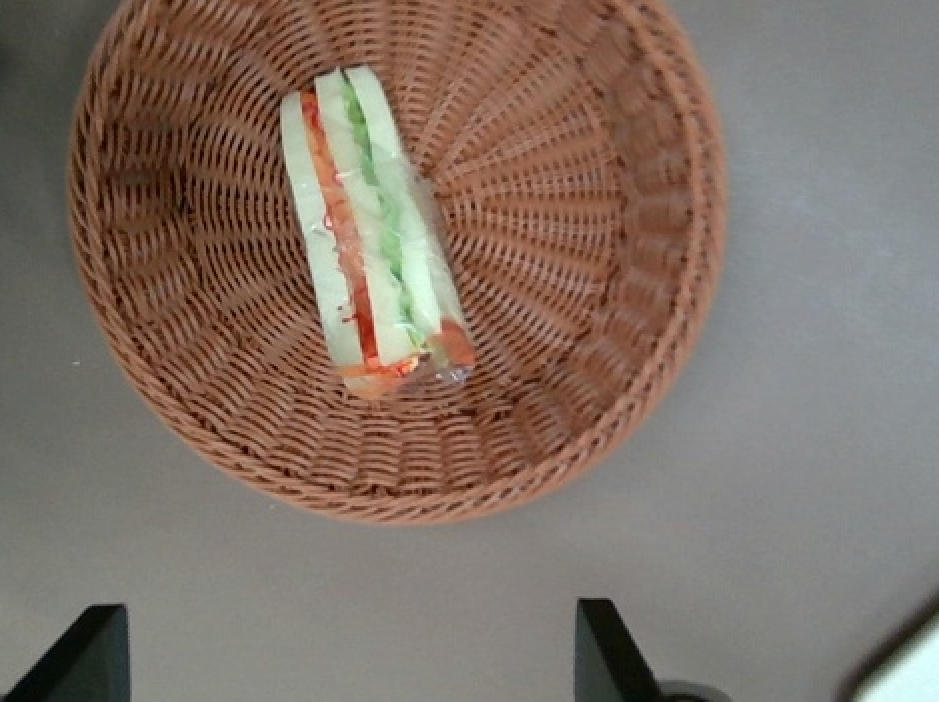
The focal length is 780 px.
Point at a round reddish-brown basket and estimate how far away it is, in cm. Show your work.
Position in the image: (541, 75)
Edges: (71, 193), (723, 193)
Size in the image = 723 - 71 = 652 px
Actual size ≈ 28.7 cm
Depth = focal length * actual size / size in the image = 780 * 28.7 / 652 = 34.3 cm
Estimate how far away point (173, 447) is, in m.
0.43
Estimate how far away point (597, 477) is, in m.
0.42
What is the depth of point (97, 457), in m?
0.44
